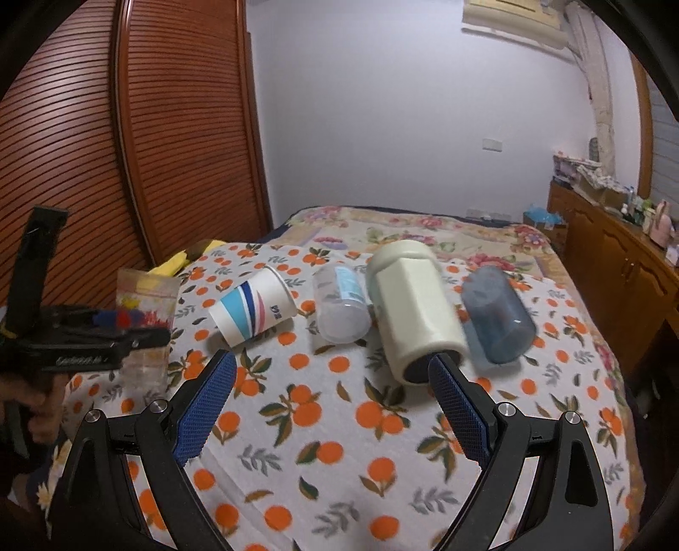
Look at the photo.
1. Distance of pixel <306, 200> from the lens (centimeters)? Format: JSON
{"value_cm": 231.9}
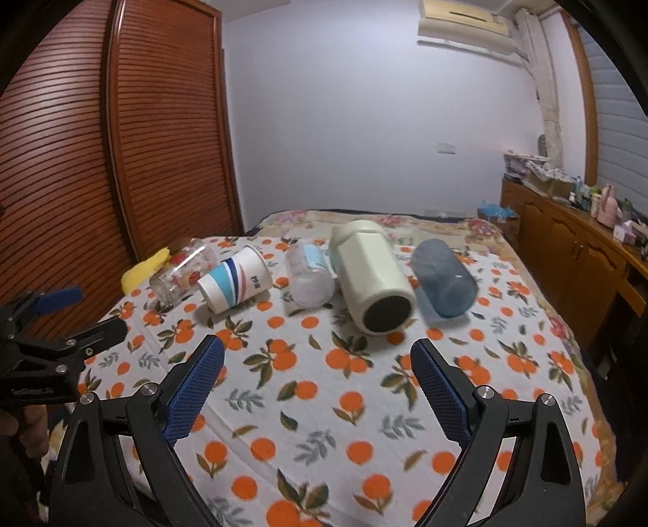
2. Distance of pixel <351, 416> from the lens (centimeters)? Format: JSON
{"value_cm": 18.3}
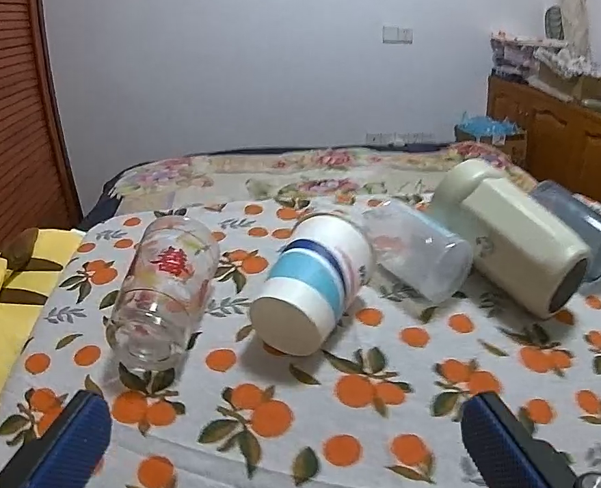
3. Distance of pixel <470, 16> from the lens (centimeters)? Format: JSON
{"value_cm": 199.4}
